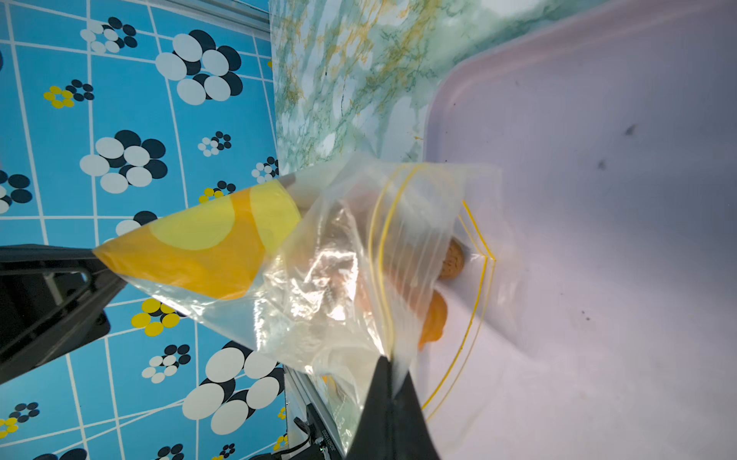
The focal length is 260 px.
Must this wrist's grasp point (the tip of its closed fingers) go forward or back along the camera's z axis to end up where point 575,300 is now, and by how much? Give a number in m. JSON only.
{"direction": "forward", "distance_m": 0.031}

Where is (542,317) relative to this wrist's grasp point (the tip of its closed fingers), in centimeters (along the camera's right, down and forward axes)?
(8.5, -0.4, 4.3)

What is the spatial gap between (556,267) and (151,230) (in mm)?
216

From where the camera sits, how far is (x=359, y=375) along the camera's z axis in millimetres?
105

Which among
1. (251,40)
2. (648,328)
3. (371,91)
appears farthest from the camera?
(251,40)

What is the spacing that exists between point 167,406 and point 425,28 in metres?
0.789

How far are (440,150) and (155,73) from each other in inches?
23.76

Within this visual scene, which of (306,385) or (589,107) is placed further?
(306,385)

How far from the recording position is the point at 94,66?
44.4 centimetres

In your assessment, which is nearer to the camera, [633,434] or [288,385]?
[633,434]

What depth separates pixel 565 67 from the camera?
0.402ft

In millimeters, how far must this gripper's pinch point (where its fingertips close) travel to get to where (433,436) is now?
169

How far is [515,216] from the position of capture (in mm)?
147

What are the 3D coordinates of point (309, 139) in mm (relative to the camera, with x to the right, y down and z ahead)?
(-112, -124, 395)

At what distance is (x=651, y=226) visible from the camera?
0.103 metres

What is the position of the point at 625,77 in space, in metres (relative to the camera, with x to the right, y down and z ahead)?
(0.100, -0.057, 0.106)

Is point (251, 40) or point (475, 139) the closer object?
point (475, 139)

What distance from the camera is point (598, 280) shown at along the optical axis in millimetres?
118

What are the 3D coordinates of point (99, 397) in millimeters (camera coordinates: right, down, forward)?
(-535, 304, 487)

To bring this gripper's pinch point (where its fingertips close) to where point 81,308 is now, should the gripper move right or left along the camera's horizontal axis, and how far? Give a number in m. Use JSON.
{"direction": "left", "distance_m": 0.162}

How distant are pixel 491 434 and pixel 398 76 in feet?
0.849

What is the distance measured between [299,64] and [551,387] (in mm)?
473

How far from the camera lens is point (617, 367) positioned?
0.115 meters

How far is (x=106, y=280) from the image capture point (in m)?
0.138

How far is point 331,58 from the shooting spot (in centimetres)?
31.8

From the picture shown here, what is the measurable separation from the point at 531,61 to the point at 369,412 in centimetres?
16.3

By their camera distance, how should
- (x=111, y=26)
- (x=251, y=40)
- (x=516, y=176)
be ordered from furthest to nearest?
(x=251, y=40)
(x=111, y=26)
(x=516, y=176)
